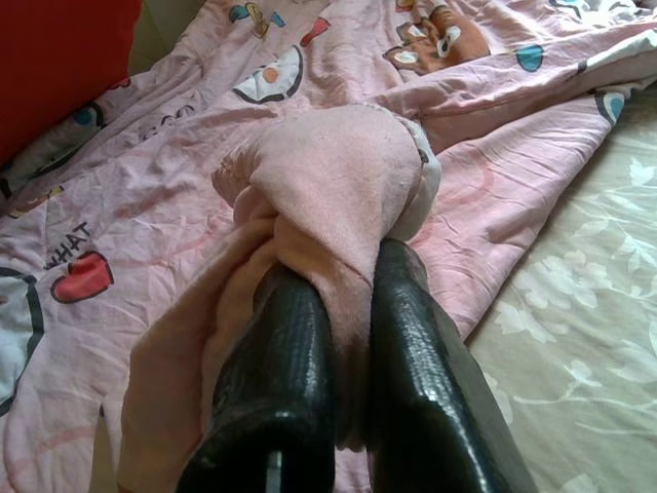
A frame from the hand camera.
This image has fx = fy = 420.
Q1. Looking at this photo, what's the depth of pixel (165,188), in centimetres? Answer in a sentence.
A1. Pixel (165,188) appears at a camera distance of 53.2cm.

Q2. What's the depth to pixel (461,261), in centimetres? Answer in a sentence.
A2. Pixel (461,261) is at a depth of 39.7cm.

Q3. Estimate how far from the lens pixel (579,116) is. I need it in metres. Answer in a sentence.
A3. The camera sees pixel (579,116) at a depth of 0.490m.

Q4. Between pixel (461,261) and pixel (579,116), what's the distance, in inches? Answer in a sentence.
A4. Pixel (579,116) lies at a distance from pixel (461,261) of about 10.4in.

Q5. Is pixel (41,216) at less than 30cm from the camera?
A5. No

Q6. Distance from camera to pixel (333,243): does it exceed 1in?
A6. Yes

